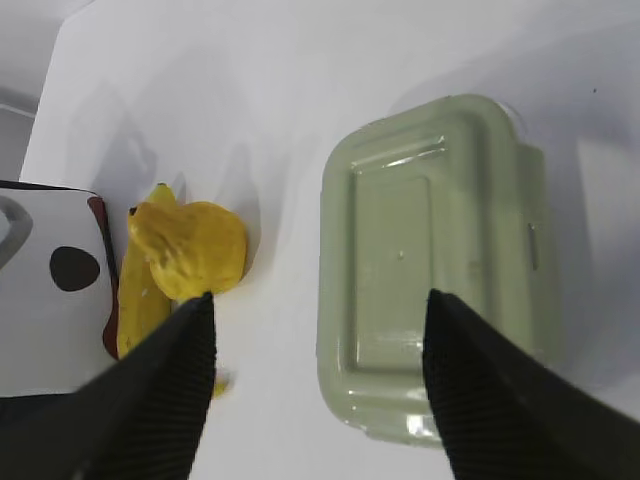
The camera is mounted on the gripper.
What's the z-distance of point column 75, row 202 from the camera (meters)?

Point column 75, row 202 lies at roughly 0.520 m from the camera.

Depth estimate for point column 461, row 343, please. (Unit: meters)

Relative to the camera, point column 461, row 343 sits at a depth of 0.094 m.

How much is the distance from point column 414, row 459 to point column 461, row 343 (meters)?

The actual distance between point column 414, row 459 and point column 461, row 343 is close to 0.188 m.

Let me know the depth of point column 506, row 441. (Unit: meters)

The camera's distance to point column 506, row 441 comes out to 0.074 m.

